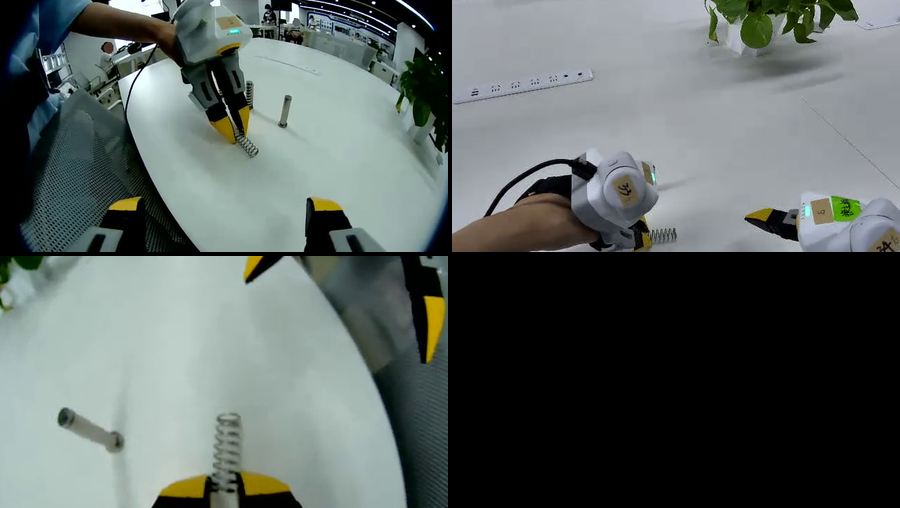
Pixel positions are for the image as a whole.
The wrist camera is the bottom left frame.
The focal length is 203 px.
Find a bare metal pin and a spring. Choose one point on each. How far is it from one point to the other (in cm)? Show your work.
Bare metal pin: pixel (90, 429), depth ≈ 10.2 cm
Spring: pixel (227, 446), depth ≈ 12.6 cm
Offset in the image plane ≈ 8.4 cm
Depth offset = 12.6 − 10.2 = 2.4 cm
Distance = √(offset in the image plane² + depth offset²) = √(8.4² + 2.4²) = 8.7 cm
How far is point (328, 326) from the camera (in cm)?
17.8
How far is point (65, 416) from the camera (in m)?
0.085
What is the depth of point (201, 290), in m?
0.212
